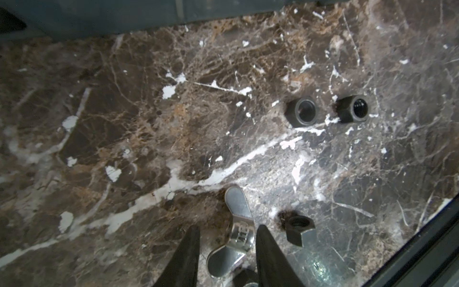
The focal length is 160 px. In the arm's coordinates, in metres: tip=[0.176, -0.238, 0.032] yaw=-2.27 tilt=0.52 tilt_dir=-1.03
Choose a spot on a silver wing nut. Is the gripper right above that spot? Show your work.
Silver wing nut: pixel (238, 232)
Where the gripper would land: (219, 216)
Gap right in the picture ~ 0.010 m
Gap up in the picture ~ -0.004 m
Picture right, in the arm's axes = (cos(yaw), sin(yaw)) = (cos(-2.27), sin(-2.27)) = (-0.644, -0.765)
Picture up, in the arm's axes = (-sin(yaw), cos(yaw)) = (0.765, -0.644)
Move = gap right * picture right + gap up * picture up = 0.010 * (-0.644, -0.765) + (-0.004) * (0.765, -0.644) = (-0.010, -0.005) m
Target = tip + move = (0.176, -0.238) + (-0.010, -0.005) = (0.166, -0.243) m
Length of the move = sqrt((-0.010)**2 + (-0.005)**2) = 0.011 m
Lined up (within 0.02 m)? 0.011 < 0.02, so yes
